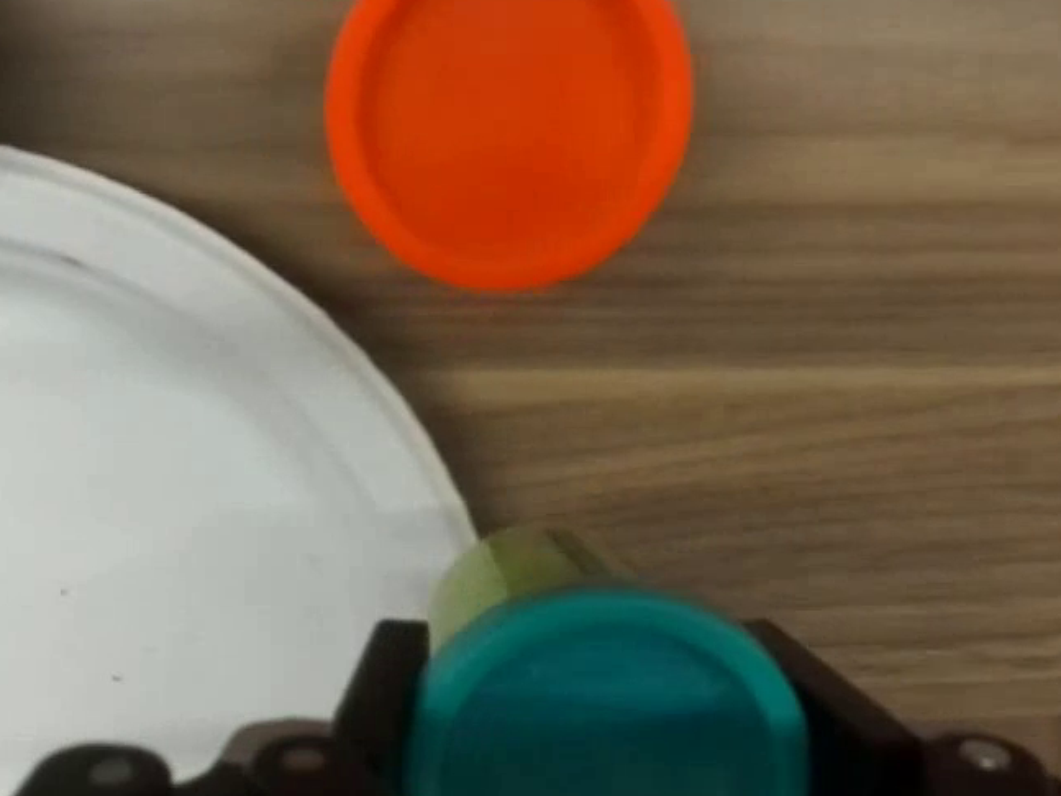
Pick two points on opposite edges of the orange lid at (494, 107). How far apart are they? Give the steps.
Physical span ≈ 5.1 cm
Opposite edges: (325, 107), (692, 107)
Span in pixels = 692 - 325 = 367 px
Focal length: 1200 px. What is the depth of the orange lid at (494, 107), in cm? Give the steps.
Distance from the camera = focal length · physical span / span in pixels = 1200 · 5.1 / 367 = 16.7 cm
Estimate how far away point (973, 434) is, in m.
0.240
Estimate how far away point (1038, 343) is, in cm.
23.3
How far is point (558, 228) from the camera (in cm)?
17.7
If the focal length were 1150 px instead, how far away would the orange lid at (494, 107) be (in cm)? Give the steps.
Distance from the camera = focal length · physical span / span in pixels = 1150 · 5.1 / 367 = 16.0 cm
